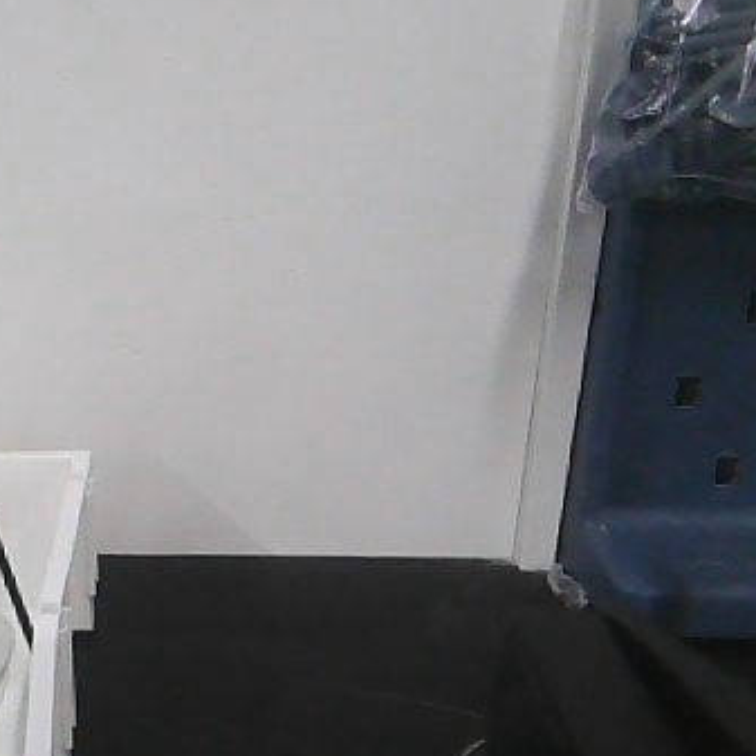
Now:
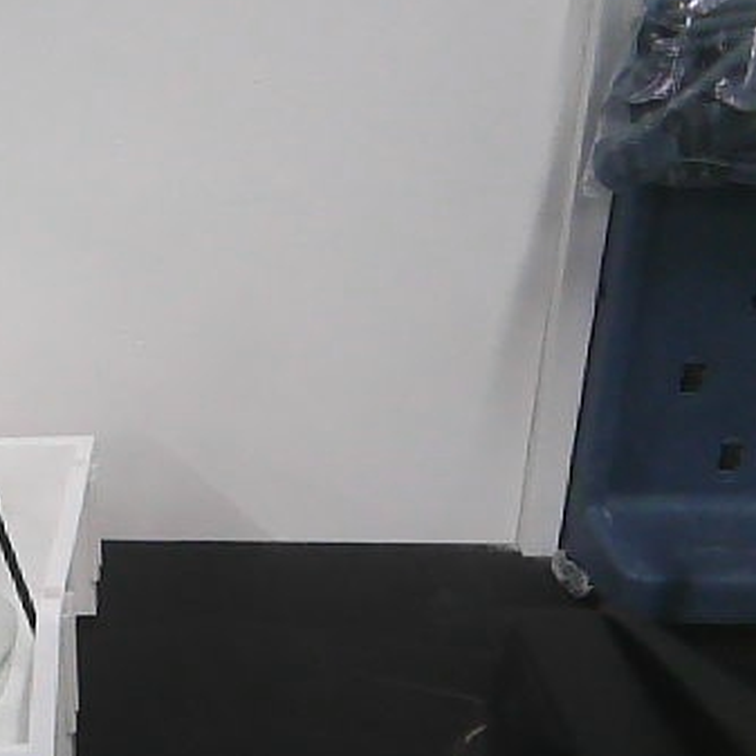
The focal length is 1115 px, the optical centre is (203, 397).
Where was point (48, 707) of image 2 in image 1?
[44, 724]
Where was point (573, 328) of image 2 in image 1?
[568, 342]
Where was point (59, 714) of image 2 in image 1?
[55, 730]
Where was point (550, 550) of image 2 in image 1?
[547, 564]
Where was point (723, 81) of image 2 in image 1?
[716, 98]
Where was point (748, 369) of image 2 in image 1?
[743, 382]
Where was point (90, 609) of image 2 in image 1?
[87, 623]
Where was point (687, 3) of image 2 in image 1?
[680, 20]
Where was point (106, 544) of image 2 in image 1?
[103, 558]
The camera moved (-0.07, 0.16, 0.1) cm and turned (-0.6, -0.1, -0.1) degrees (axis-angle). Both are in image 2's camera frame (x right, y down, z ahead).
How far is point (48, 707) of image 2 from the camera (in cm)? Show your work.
Match in image 1: (44, 724)
Lens distortion: small
Without the rotation = (44, 724) rotated by (0.6, 0.1, 0.1) degrees = (46, 711)
Disparity in y = 711 − 707 = 4 px, too small to triangulate
Depth ≈ 51.1 cm
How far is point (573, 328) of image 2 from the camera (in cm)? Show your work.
Match in image 1: (568, 342)
Lens distortion: small
Without the rotation = (568, 342) rotated by (0.6, 0.1, 0.1) degrees = (570, 331)
Disparity in x = 570 − 573 = -3 px, too small to triangulate
Depth ≈ 70.5 cm
